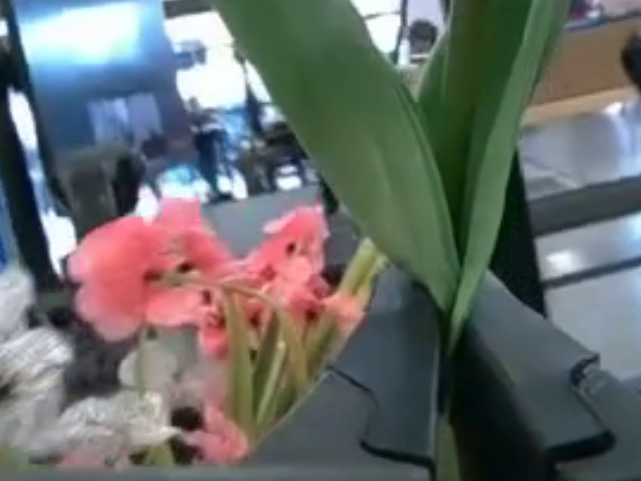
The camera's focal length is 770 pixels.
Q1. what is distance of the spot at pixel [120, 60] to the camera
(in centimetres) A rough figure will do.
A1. 131

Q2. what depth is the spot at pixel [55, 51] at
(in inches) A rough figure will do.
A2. 43

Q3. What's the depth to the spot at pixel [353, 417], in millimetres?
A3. 66

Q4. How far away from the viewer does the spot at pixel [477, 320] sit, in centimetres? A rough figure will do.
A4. 9

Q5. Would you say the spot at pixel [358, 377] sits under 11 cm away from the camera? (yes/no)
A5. yes

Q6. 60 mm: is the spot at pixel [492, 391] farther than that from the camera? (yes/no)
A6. yes

